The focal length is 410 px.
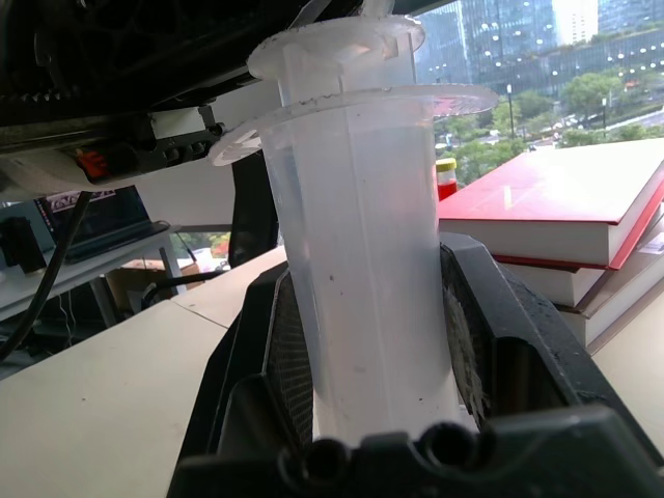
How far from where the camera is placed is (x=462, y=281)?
0.075 m

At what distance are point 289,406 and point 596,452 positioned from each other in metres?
0.043

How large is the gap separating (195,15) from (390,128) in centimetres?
4.1

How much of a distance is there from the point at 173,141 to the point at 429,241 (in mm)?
72

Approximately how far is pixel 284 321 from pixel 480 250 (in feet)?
0.135

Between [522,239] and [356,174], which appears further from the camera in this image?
[522,239]

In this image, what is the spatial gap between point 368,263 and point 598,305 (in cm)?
31.6

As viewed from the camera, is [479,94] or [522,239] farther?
[522,239]

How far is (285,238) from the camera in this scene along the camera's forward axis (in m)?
0.085

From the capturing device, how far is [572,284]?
29.8cm

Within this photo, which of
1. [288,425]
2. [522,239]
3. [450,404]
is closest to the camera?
[288,425]

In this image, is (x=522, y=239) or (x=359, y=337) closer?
(x=359, y=337)

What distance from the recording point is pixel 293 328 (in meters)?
0.086

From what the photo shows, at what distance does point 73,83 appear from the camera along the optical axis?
8.4 centimetres

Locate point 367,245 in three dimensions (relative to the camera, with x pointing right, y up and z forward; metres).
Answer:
(0.008, 0.001, 0.078)

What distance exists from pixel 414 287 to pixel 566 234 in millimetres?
252

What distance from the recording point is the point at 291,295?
0.293 ft

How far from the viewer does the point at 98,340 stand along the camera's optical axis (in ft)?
1.623

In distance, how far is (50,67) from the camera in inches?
3.26

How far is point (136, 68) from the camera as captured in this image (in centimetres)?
8.1

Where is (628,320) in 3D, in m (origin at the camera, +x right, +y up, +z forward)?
(0.268, -0.064, 0.361)

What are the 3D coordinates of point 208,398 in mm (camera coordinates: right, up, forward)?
(-18, -22, 61)

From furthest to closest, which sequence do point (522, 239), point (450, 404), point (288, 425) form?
1. point (522, 239)
2. point (450, 404)
3. point (288, 425)
